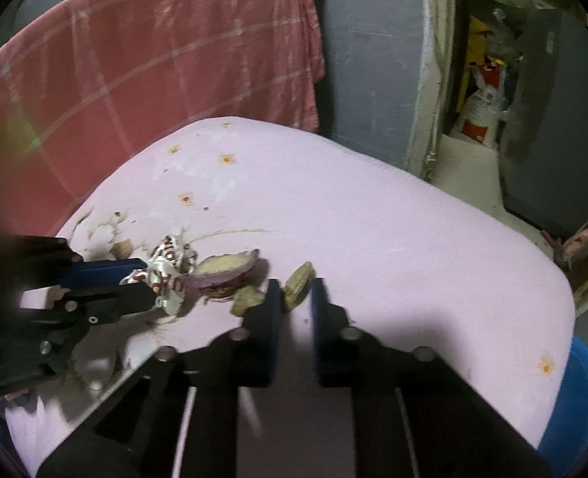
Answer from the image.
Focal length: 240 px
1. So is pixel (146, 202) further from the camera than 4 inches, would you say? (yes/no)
yes
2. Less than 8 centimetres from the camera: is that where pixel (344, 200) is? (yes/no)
no
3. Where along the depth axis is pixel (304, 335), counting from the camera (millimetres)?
approx. 109 millimetres
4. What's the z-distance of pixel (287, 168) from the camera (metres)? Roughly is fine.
approx. 0.18 metres
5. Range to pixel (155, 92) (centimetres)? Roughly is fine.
approx. 23 centimetres
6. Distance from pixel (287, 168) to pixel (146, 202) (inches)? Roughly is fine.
approx. 5 inches
